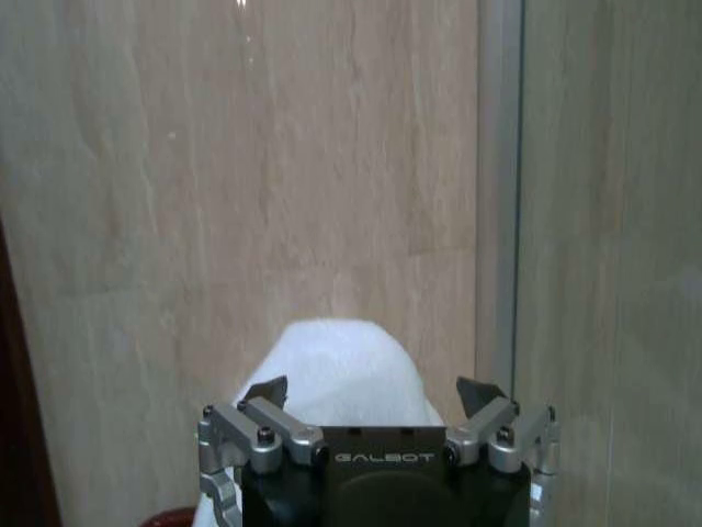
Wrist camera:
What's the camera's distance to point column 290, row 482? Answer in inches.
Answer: around 4.7 in
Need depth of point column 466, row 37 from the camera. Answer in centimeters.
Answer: around 41.4 cm
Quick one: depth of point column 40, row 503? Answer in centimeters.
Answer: around 38.1 cm
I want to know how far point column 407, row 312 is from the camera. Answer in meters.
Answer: around 0.451 m
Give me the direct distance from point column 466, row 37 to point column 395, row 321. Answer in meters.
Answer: around 0.266 m
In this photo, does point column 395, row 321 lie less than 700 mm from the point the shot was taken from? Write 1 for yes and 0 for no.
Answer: 1
